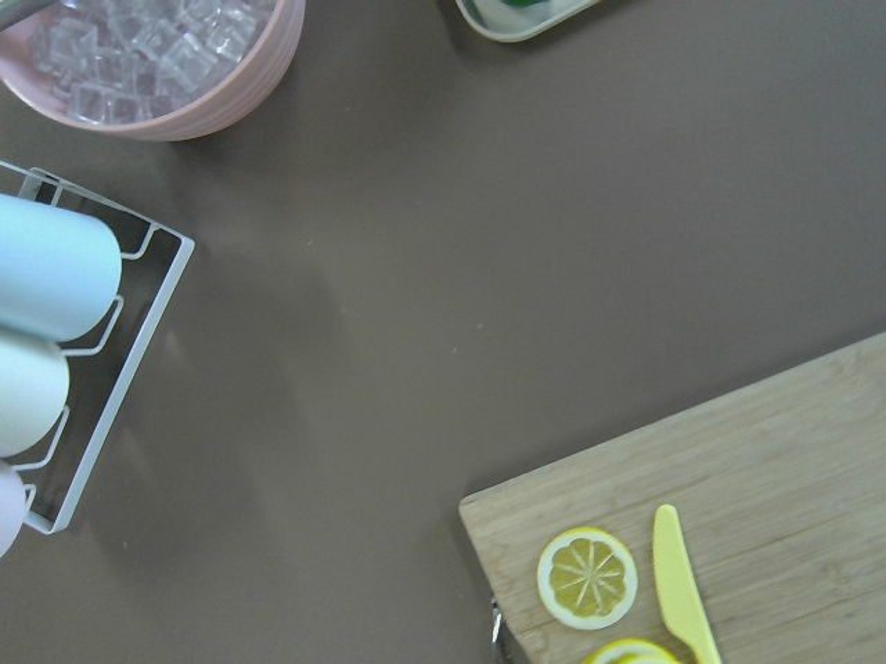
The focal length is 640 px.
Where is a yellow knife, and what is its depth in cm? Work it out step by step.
Position in the image: (684, 616)
Opposite edges: (658, 594), (695, 583)
Size in pixels = √((695 − 658)² + (594 − 583)²) = 39 px
True size ≈ 2.2 cm
Distance from the camera = focal length × true size / size in pixels = 640 × 2.2 / 39 = 36.1 cm
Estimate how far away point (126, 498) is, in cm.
44.1
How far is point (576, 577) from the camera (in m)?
0.38
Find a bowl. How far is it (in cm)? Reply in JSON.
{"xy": [256, 75], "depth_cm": 36.5}
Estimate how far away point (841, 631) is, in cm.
36.1
